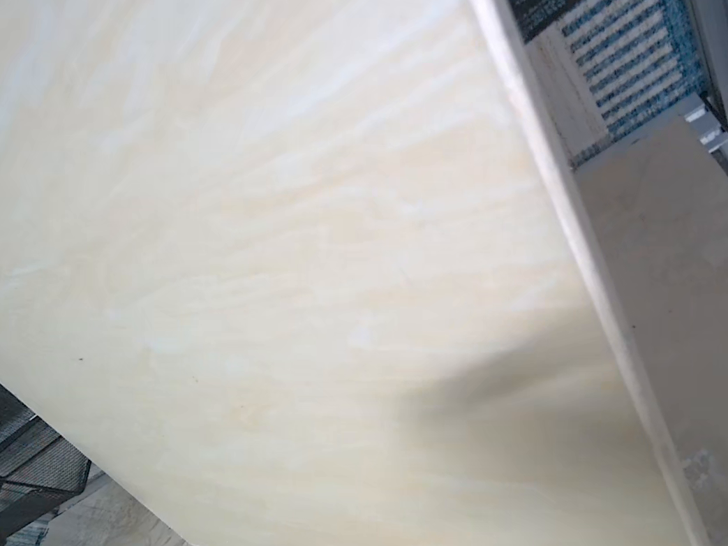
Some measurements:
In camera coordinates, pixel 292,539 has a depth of 0.30 metres.
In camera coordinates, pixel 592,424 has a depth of 0.11 metres.
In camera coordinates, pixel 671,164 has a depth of 0.34 metres.
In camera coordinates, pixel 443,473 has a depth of 0.16 metres.
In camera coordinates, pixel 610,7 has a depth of 0.35 metres.
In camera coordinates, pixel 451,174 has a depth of 0.10 metres.
